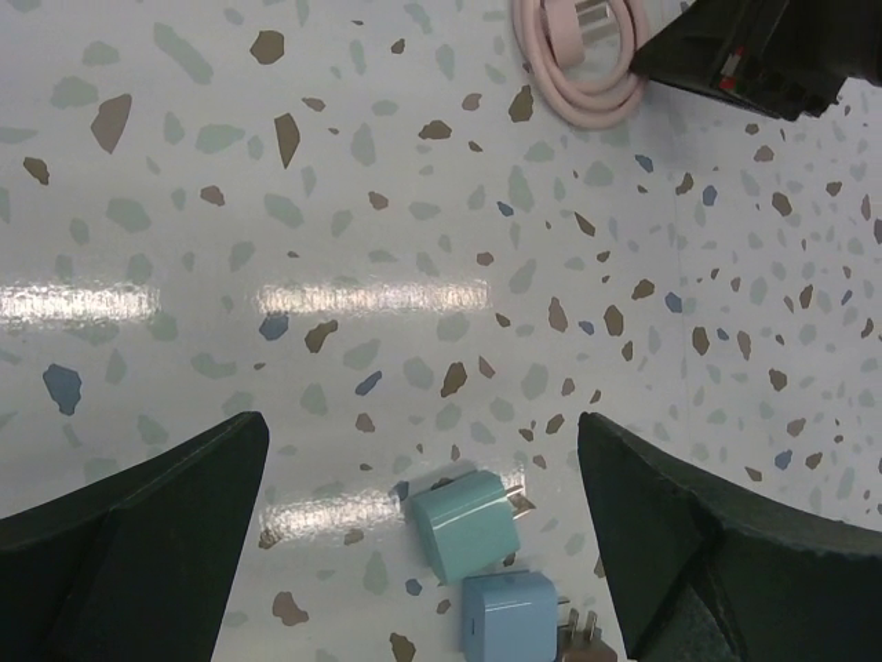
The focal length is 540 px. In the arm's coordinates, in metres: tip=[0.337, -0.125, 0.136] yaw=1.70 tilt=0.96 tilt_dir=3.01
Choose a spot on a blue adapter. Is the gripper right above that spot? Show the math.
Blue adapter: pixel (507, 615)
Where the gripper would land: (343, 403)
Offset right in the picture ≈ 0.079 m
Offset up in the picture ≈ -0.105 m
Picture right, in the arm's axes = (cos(yaw), sin(yaw)) = (cos(1.70), sin(1.70)) = (-0.129, 0.992)
Picture up, in the arm's axes = (-sin(yaw), cos(yaw)) = (-0.992, -0.129)
Move = offset right × picture right + offset up × picture up = 0.079 × (-0.129, 0.992) + (-0.105) × (-0.992, -0.129) = (0.094, 0.092) m
Target = tip + move = (0.337, -0.125) + (0.094, 0.092) = (0.431, -0.033) m
Length of the move = √(0.094² + 0.092²) = 0.132 m
Lined up (within 0.02 m)? 0.132 ≥ 0.02, so no
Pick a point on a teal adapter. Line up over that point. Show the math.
Teal adapter: pixel (466, 523)
Where the gripper would land: (343, 403)
Offset right in the picture ≈ 0.056 m
Offset up in the picture ≈ -0.058 m
Picture right, in the arm's axes = (cos(yaw), sin(yaw)) = (cos(1.70), sin(1.70)) = (-0.129, 0.992)
Picture up, in the arm's axes = (-sin(yaw), cos(yaw)) = (-0.992, -0.129)
Move = offset right × picture right + offset up × picture up = 0.056 × (-0.129, 0.992) + (-0.058) × (-0.992, -0.129) = (0.050, 0.063) m
Target = tip + move = (0.337, -0.125) + (0.050, 0.063) = (0.387, -0.062) m
Length of the move = √(0.050² + 0.063²) = 0.080 m
Lined up before moving (within 0.02 m)? 0.080 ≥ 0.02, so no
